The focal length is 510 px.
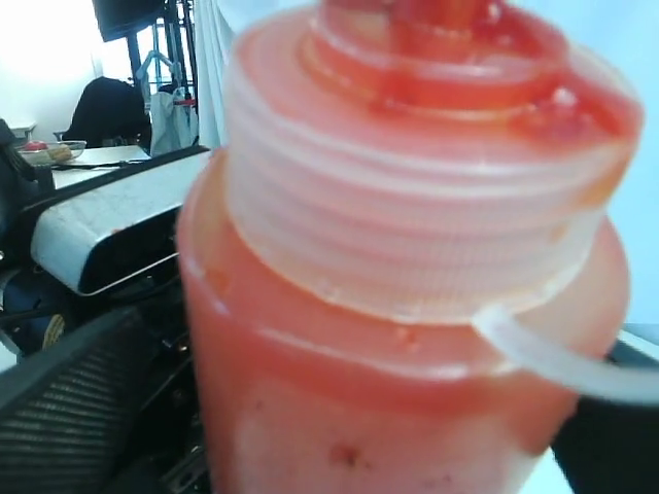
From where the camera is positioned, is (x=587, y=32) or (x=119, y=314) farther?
(x=587, y=32)

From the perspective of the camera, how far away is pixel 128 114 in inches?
114.18

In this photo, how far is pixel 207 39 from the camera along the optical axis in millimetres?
1560

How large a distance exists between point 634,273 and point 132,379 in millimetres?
545

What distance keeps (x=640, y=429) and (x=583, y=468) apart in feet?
0.077

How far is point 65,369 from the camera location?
0.308 ft

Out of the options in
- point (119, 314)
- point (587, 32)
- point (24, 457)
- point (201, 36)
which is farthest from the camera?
point (201, 36)

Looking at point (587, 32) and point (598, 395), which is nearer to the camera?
point (598, 395)

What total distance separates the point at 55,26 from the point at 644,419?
3.564 m

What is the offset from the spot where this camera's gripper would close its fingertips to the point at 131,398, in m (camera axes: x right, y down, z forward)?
(-0.049, 0.008, 0.002)

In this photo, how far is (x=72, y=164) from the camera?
181.1 centimetres

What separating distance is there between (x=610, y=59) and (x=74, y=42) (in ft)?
10.856

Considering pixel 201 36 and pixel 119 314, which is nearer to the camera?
pixel 119 314

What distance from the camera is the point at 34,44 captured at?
116.06 inches

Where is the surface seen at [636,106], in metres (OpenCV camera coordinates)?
(0.285, -0.111, 0.474)

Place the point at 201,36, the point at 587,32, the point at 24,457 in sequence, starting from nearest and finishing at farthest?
the point at 24,457 → the point at 587,32 → the point at 201,36

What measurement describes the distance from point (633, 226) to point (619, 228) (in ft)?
0.050

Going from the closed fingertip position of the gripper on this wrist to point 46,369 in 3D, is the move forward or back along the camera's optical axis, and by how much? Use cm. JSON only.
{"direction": "back", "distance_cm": 3.1}

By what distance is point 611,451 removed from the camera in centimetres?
9.5

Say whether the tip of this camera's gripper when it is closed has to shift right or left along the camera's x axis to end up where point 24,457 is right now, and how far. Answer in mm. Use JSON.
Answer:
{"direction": "left", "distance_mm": 51}

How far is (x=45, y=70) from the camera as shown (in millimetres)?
3013

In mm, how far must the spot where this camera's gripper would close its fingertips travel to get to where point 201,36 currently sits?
1660

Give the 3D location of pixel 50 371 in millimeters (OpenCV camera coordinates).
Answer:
(-49, 25, 90)

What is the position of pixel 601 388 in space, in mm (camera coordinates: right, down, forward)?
(52, 31, 98)

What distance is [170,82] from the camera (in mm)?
3605

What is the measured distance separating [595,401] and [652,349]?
499 millimetres

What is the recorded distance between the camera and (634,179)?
0.503m
